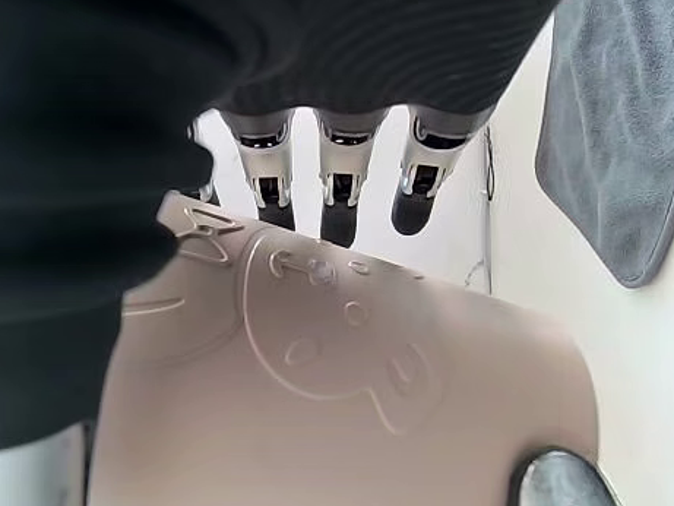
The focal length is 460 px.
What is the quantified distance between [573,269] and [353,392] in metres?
0.44

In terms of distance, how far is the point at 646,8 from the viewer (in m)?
0.31

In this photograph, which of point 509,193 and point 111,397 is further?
point 509,193

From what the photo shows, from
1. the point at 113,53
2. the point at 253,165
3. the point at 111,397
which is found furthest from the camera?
the point at 253,165

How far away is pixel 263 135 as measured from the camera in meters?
0.13

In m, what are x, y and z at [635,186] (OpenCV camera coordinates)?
(0.203, -0.043, 0.339)

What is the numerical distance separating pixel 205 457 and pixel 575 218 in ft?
1.43

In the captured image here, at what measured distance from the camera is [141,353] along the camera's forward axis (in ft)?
0.25

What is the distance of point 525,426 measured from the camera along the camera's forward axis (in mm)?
86

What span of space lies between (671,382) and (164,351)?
362mm

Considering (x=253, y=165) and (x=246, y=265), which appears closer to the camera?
(x=246, y=265)

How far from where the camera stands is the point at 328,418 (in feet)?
0.26

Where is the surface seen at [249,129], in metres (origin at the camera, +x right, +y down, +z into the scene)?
(-0.022, -0.030, 0.119)

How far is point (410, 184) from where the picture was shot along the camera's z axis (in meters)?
0.16

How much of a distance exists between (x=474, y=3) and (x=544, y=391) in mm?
68

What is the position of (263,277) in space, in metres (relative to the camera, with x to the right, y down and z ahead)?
(-0.014, 0.005, 0.089)

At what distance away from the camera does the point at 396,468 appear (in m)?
0.08

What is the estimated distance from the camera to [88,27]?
4.2 cm

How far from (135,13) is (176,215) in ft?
0.17

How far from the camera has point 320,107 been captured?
9.0 centimetres

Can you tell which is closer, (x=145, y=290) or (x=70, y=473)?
(x=70, y=473)

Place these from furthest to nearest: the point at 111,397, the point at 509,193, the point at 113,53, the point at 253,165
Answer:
the point at 509,193 > the point at 253,165 > the point at 111,397 > the point at 113,53

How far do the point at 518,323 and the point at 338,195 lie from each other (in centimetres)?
8.4
